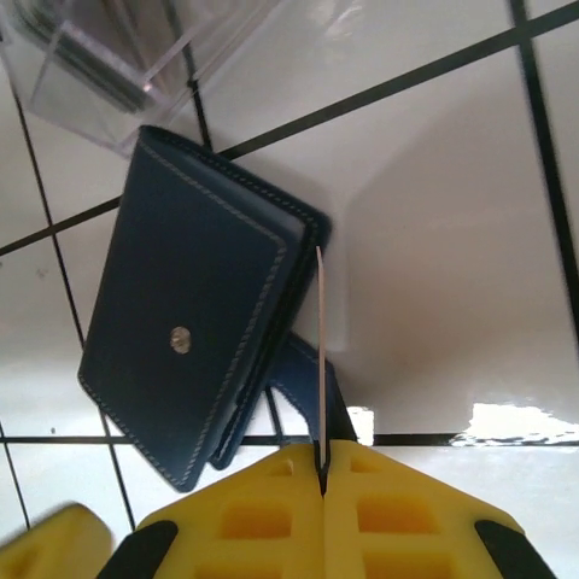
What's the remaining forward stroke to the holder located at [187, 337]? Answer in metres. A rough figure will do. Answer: 0.07
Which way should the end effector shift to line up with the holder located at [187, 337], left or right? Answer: left
